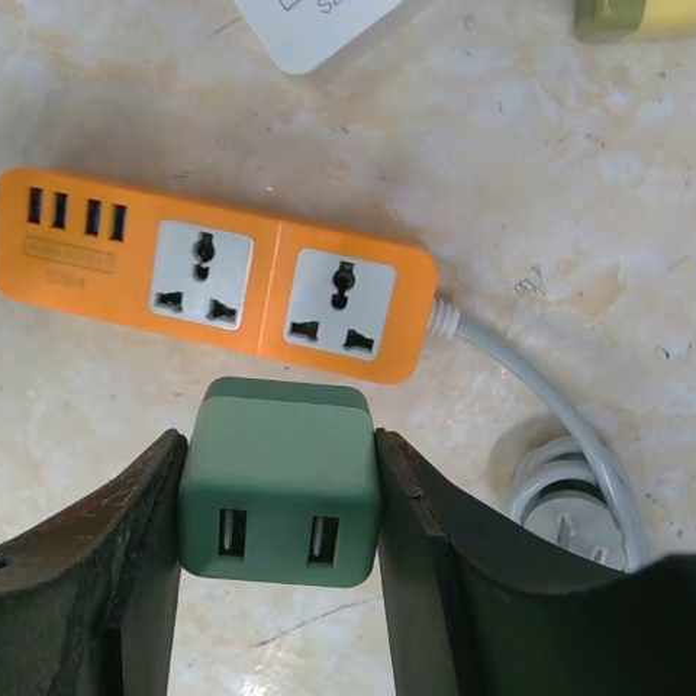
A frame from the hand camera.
### Ranking the objects by how close they appear to the image's bottom edge, closest first, does the green plug rank above the orange power strip?
Yes

### When handing tools across in bottom-to-top image order, which of the orange power strip or the green plug passes over last?
The orange power strip

